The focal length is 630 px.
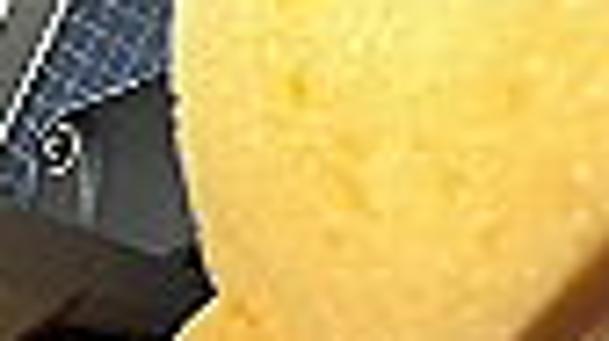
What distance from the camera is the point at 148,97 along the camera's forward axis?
2.099 ft

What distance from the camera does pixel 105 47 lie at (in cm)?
103.0

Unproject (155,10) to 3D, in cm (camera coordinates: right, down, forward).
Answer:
(-23.8, -25.6, 98.7)

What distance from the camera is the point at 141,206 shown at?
600mm

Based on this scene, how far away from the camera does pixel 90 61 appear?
103.9 centimetres

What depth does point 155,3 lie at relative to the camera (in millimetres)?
989

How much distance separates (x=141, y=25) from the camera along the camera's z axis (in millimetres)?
999

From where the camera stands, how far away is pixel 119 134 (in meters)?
0.641

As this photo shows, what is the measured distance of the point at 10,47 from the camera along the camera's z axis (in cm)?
106.9

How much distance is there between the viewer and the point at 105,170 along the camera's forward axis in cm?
63.5
